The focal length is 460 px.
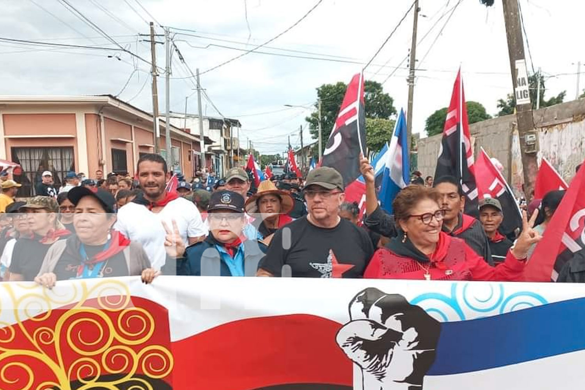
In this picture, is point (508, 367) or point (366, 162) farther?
point (366, 162)

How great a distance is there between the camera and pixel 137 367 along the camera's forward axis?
228 cm

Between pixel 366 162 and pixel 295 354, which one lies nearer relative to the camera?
pixel 295 354

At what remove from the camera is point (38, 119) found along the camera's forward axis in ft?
56.9

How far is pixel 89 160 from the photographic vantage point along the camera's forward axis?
1764 centimetres

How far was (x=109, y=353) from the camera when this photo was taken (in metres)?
2.28

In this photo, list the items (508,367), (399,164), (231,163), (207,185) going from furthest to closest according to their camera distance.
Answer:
(231,163) → (207,185) → (399,164) → (508,367)

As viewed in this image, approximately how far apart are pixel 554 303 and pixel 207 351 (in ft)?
5.59

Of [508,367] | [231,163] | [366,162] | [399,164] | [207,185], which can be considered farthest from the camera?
[231,163]

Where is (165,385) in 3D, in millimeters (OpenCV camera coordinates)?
(-626, 942, 2287)

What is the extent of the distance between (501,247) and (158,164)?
299 cm

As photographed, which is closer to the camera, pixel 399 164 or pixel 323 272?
pixel 323 272

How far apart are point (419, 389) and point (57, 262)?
195cm

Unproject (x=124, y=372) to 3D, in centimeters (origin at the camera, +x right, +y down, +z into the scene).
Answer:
(-83, 87, 228)

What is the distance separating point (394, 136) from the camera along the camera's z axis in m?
4.92

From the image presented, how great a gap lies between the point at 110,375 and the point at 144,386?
6.9 inches

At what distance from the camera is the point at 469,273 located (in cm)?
248

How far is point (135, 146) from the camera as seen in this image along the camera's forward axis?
76.1 feet

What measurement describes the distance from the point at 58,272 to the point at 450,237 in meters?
2.12

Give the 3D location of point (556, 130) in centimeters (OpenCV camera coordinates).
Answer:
(587, -144, 1029)

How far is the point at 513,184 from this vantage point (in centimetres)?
1260

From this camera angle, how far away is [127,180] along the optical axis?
26.5 feet

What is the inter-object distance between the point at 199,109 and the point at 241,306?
1136 inches
